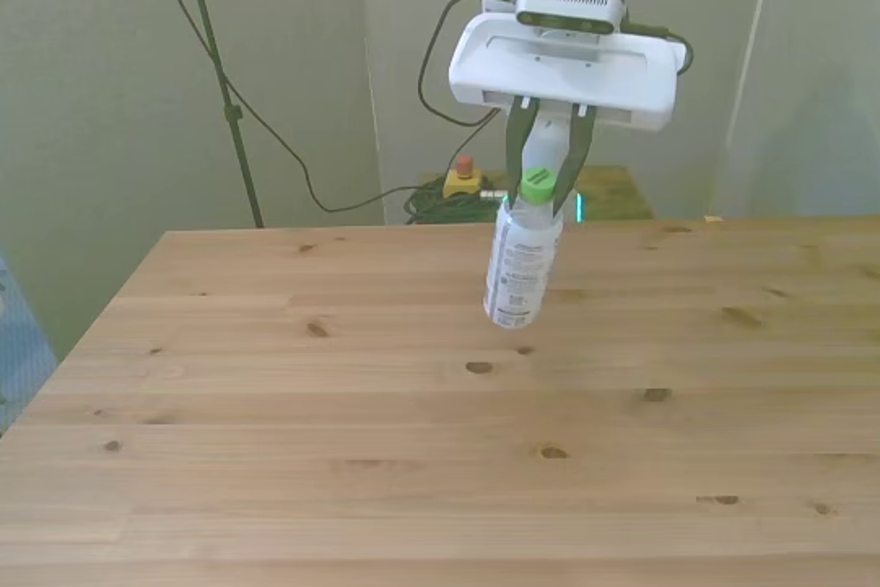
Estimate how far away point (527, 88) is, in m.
0.56
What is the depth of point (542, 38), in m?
0.57
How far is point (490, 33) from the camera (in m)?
0.58
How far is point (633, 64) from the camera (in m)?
0.55
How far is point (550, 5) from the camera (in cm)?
55.3
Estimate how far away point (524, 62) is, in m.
0.57
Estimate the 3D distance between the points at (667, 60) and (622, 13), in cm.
6.3
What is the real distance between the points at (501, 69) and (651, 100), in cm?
13.3
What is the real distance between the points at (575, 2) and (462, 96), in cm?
12.4
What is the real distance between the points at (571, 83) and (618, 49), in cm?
5.1
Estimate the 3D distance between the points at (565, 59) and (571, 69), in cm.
1.3
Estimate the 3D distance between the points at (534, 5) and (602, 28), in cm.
6.3
